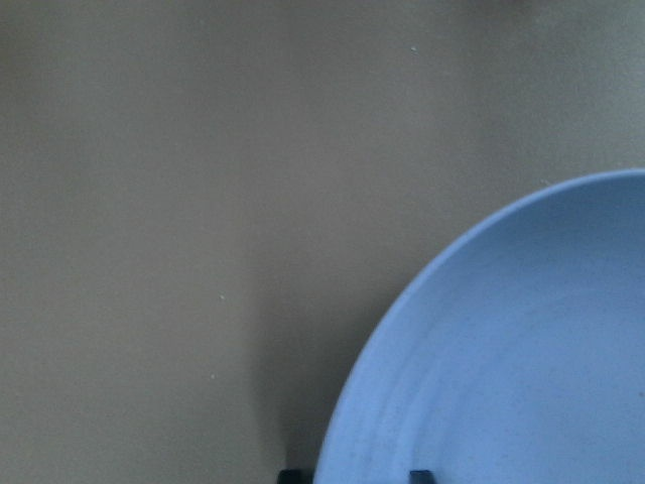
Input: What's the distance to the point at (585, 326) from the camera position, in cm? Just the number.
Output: 16.7
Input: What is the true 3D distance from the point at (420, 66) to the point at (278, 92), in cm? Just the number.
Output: 5.4
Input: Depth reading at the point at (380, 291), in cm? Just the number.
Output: 16.6
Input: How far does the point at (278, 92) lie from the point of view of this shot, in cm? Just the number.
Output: 16.6
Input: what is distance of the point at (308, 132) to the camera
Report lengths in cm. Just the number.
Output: 16.6
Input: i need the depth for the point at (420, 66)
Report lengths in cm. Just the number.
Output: 17.5
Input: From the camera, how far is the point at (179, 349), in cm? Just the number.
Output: 15.4
